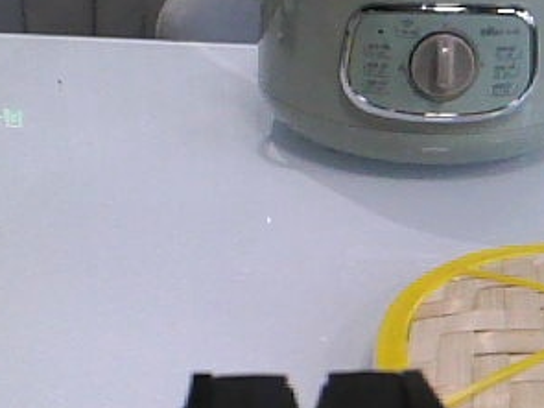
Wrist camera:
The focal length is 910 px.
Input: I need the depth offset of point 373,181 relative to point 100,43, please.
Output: around -27.6 centimeters
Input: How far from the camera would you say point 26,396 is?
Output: around 40.6 centimeters
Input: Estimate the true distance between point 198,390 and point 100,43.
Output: around 80.4 centimeters
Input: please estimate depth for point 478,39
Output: around 54.4 centimeters
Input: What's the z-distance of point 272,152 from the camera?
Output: around 64.7 centimeters
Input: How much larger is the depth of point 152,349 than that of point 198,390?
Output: around 32.5 centimeters
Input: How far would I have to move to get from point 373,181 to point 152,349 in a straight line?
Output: around 22.5 centimeters
